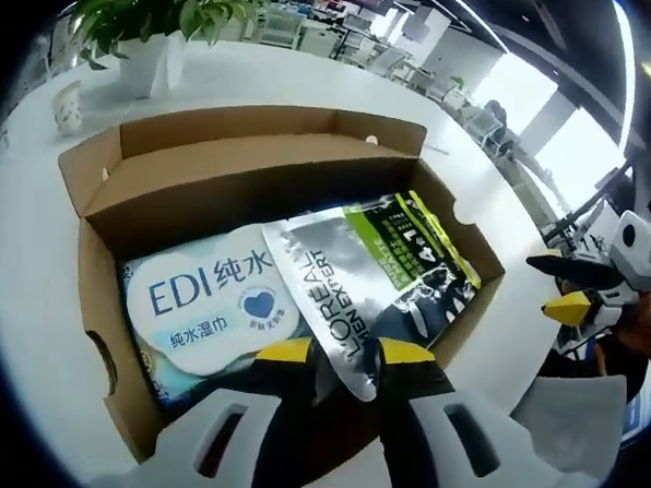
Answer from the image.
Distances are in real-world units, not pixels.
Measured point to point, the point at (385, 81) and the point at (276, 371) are 107 centimetres apart.
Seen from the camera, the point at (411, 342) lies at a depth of 13 centimetres.
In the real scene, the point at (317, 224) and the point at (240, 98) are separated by 33 centimetres, point to point.
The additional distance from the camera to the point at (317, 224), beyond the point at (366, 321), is 3 centimetres.
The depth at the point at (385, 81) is 80 centimetres.
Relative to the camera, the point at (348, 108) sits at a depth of 44 centimetres.
